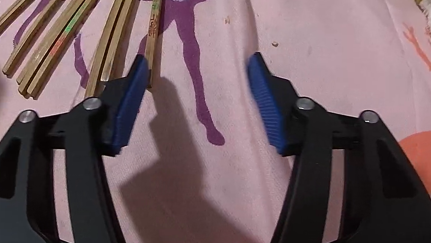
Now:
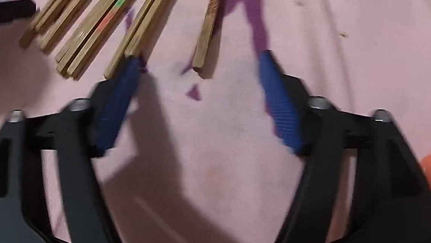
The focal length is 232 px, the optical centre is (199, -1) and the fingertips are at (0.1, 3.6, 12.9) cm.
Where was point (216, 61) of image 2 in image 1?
[159, 75]
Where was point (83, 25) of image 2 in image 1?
[39, 49]
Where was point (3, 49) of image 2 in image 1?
out of view
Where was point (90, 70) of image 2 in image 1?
[46, 90]
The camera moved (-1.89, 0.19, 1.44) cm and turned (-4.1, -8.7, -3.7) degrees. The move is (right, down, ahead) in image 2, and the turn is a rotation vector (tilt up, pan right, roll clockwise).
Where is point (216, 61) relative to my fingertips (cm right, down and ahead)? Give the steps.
Match in image 1: (159, 75)
Lens distortion: too large to triangulate
Estimated depth ~ 12.0 cm
Right of the camera = (x - centre x) * depth / focal length = (216 - 199) * 12.0 / 232 = 0.9 cm
Down from the camera = (y - centre y) * depth / focal length = (61 - (-1)) * 12.0 / 232 = 3.2 cm
Offset = (right, down, depth) - fingertips = (0.9, 3.2, 12.0) - (0.1, 3.6, 12.9) = (0.8, -0.4, -0.9) cm
Between the fingers? yes
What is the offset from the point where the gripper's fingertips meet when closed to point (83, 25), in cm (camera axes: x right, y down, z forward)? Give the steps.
Match in image 1: (39, 49)
Lens distortion: too large to triangulate
Estimated depth ~ 14.2 cm
Right of the camera ~ -7.8 cm
Down from the camera ~ 1.7 cm
Offset = (right, down, depth) - fingertips = (-7.8, 1.7, 14.2) - (0.1, 3.6, 12.9) = (-7.9, -1.9, 1.3) cm
Between the fingers? no
